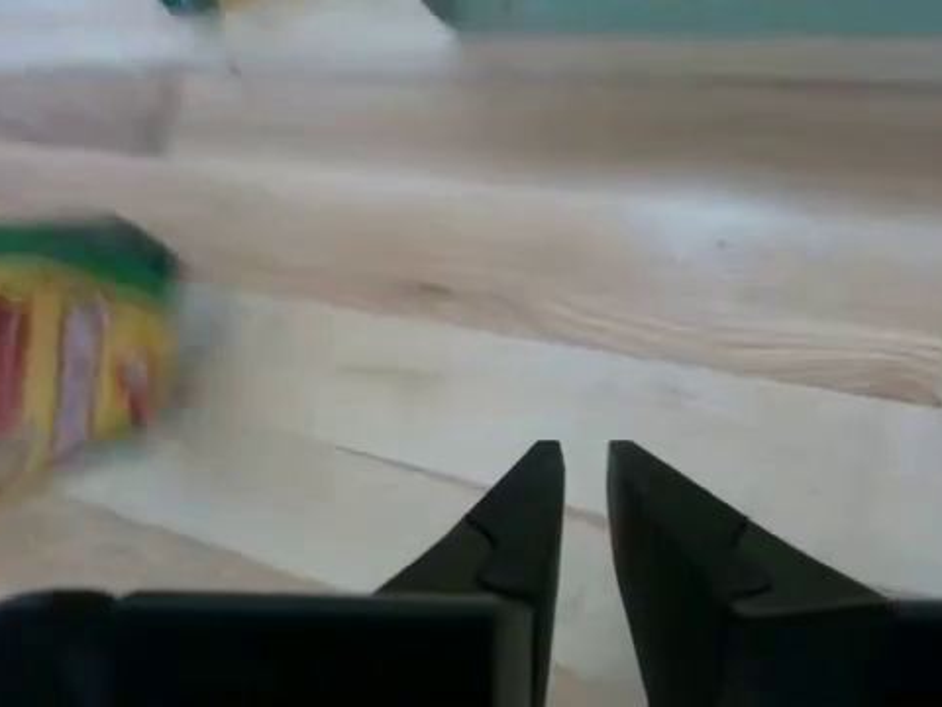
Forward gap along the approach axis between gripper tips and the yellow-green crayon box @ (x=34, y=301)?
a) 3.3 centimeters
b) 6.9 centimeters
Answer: b
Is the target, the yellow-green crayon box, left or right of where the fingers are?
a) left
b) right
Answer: a
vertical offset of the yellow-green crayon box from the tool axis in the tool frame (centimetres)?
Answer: 1.0 centimeters up
